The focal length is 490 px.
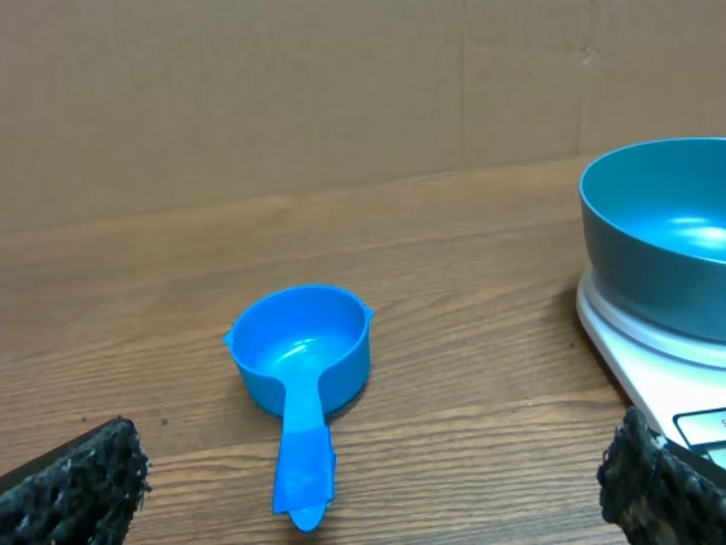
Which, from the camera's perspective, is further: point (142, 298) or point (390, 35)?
point (390, 35)

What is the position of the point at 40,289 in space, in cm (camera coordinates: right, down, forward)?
(-31.0, 1.7, 48.2)

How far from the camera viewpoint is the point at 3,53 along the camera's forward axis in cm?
51.0

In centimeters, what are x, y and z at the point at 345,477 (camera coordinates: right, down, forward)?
(-0.9, 11.1, 26.6)

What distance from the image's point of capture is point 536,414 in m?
0.284

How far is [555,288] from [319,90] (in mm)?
338

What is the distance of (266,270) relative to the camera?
461 millimetres

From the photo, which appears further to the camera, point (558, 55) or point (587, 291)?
point (558, 55)

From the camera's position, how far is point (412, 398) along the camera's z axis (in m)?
0.307

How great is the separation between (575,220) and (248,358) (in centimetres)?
33.4

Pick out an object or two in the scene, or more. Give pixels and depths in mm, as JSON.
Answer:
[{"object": "cardboard wall", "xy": [351, 91], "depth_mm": 551}]

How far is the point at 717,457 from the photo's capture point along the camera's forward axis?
227 mm

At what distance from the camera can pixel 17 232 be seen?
606 millimetres

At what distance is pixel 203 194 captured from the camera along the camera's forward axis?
0.603 meters

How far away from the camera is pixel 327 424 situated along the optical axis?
11.77 inches

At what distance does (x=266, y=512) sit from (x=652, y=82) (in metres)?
0.614

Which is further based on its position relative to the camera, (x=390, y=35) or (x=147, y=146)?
(x=147, y=146)

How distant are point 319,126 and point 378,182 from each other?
9.7 centimetres
